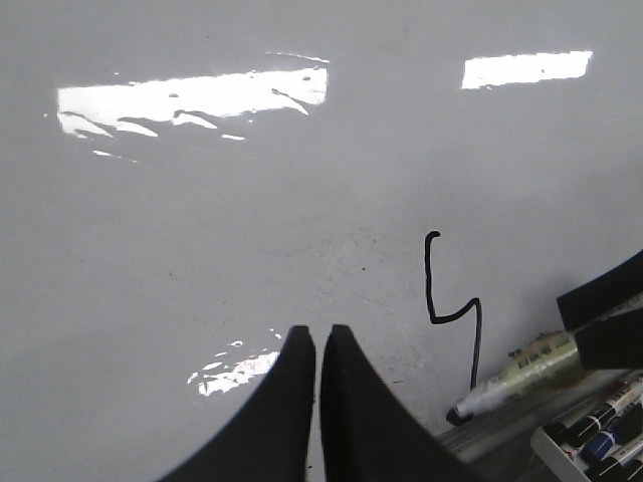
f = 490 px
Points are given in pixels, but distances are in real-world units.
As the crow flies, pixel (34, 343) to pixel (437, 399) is 200 mm.
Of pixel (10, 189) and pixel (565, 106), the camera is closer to pixel (10, 189).
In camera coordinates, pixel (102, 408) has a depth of 209 mm.
